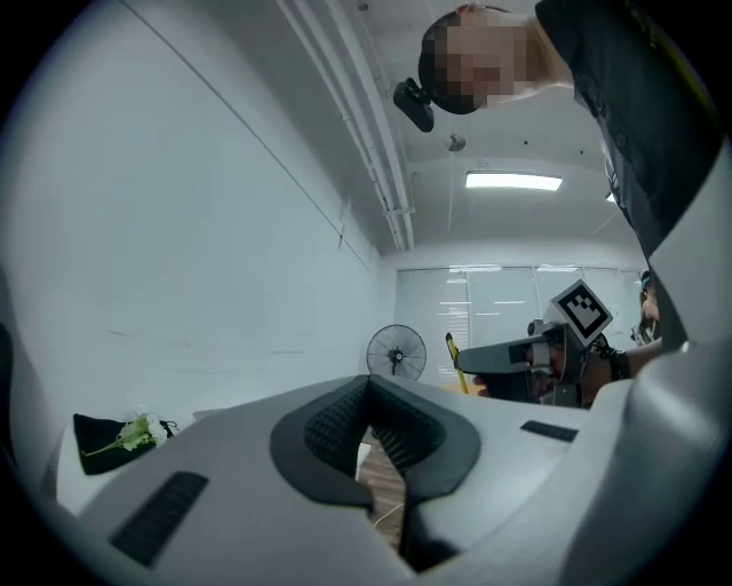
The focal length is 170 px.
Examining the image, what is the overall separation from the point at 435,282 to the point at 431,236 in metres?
0.86

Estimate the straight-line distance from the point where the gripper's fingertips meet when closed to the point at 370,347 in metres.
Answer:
2.08

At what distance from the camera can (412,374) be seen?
6.076 feet

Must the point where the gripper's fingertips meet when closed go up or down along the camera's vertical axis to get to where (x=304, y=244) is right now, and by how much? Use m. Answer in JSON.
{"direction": "up", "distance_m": 0.379}

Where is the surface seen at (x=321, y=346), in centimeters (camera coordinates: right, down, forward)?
(-33.4, 42.0, 125.6)

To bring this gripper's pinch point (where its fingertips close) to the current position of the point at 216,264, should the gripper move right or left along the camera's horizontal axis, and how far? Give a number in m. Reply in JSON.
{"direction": "left", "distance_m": 0.634}

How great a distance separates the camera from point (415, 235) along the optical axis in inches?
115.08

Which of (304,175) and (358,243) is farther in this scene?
(358,243)

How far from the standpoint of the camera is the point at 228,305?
0.64 meters

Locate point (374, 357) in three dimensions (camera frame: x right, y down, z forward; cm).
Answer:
(10.4, 80.9, 201.0)

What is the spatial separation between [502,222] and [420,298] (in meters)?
2.09

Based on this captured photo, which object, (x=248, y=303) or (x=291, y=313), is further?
(x=291, y=313)

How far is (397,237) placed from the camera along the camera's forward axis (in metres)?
2.54

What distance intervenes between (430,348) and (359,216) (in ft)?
6.64

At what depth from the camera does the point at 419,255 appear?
2767 mm

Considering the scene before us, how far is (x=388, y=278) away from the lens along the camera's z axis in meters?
2.75

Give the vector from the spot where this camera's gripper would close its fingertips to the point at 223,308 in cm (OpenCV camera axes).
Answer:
(-61.3, 2.1, 50.2)

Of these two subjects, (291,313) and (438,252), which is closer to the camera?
(291,313)

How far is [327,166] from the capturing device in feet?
4.75

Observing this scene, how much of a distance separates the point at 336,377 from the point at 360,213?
6.485ft

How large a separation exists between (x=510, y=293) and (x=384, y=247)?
216.6cm

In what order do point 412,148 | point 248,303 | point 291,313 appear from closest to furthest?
1. point 248,303
2. point 291,313
3. point 412,148

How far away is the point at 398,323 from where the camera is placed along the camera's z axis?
2480mm

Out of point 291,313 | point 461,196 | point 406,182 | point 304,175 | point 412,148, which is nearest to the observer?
point 291,313

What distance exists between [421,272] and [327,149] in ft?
6.90

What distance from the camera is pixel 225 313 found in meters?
0.62

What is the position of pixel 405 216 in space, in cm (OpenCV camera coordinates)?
(51.6, -97.2, 213.2)
